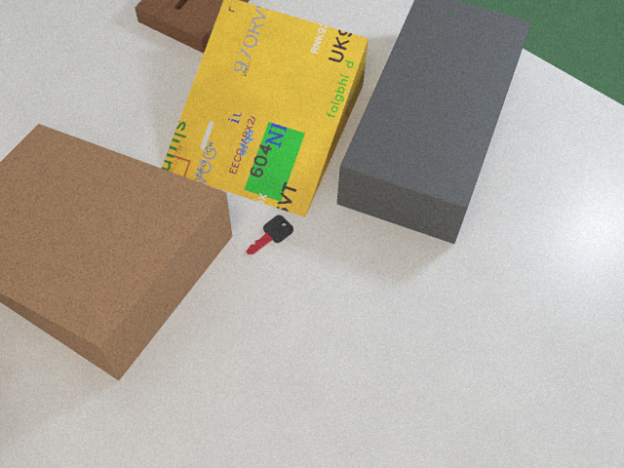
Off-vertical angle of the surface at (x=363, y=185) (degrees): 0
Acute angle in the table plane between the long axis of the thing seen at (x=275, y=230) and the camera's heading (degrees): 46
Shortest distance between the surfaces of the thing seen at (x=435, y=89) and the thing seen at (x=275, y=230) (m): 0.040
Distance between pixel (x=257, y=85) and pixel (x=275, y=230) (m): 0.120
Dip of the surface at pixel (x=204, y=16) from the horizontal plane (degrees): 0
